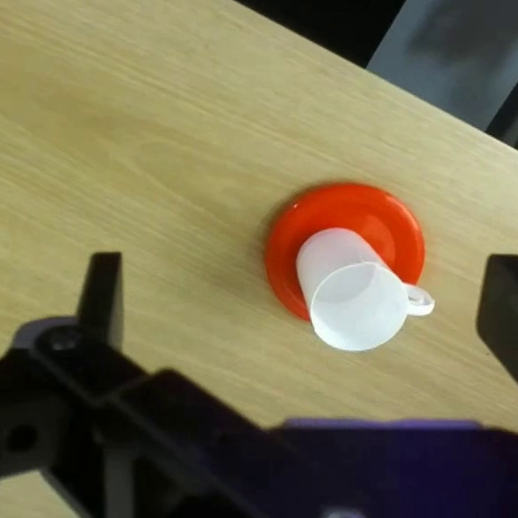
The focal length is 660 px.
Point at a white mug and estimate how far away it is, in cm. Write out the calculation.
Position in the image: (361, 300)
Edge pixels: (299, 252), (395, 333)
Span in the image = sqrt((395 - 299)^2 + (333 - 252)^2) = 126 px
True span: about 9.7 cm
Depth = focal length * true span / span in the image = 660 * 9.7 / 126 = 50.8 cm
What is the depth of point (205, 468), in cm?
8.0
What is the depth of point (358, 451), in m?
0.091
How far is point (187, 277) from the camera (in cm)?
57.9
